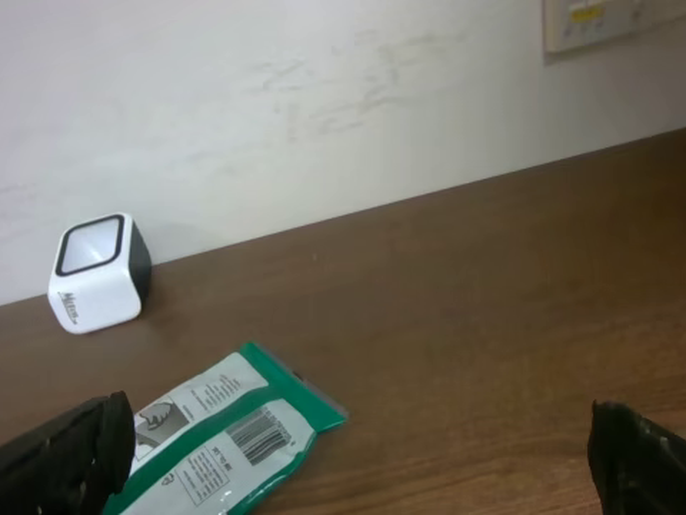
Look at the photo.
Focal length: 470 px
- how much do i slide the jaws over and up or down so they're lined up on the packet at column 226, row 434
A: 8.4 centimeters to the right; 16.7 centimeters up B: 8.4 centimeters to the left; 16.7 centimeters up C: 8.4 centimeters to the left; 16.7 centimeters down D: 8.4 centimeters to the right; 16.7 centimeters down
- C
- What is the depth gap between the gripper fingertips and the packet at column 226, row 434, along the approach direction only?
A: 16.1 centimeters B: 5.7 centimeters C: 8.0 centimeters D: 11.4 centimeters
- A
